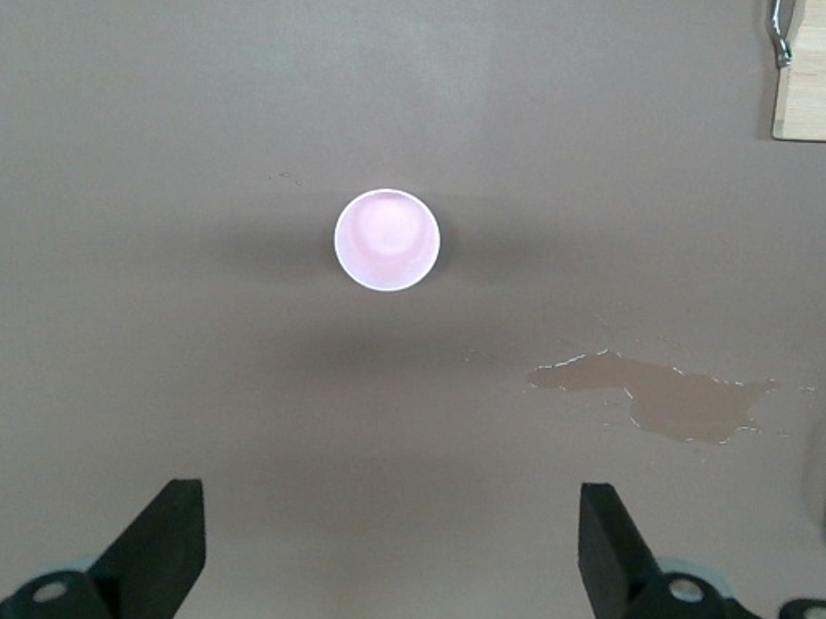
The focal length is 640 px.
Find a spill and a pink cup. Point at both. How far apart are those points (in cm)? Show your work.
Spill: at (680, 406), depth ≈ 59.8 cm
Pink cup: at (388, 237), depth ≈ 53.5 cm
Difference in the image plane ≈ 31.3 cm
Depth difference = 59.8 − 53.5 = 6.3 cm
Total distance = √(difference in the image plane² + depth difference²) = √(31.3² + 6.3²) = 31.9 cm
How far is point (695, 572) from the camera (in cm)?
63.7
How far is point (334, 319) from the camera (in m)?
0.561
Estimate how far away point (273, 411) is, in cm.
57.5
